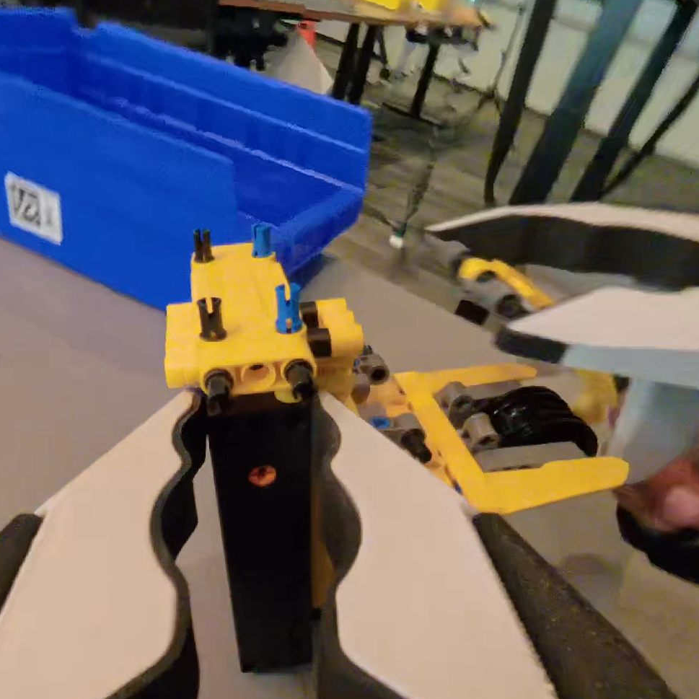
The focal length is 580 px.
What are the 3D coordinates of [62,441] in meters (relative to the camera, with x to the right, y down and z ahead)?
(-0.130, 0.041, 0.242)

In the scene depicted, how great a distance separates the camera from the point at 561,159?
59.88 inches

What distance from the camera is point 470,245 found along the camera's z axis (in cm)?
19.5

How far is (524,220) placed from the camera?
0.645 feet

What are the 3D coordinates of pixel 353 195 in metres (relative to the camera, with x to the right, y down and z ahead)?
(-0.003, -0.109, 0.471)

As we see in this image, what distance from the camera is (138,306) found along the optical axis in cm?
35.4

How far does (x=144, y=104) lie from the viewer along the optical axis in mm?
516

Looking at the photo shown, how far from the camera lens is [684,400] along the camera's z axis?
0.166 m

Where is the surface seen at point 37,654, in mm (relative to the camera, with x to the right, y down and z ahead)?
(-38, 37, 61)

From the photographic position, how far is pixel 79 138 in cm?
31.4

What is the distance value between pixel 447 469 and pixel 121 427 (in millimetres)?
171

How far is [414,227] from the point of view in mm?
3045

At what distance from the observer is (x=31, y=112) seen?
317mm
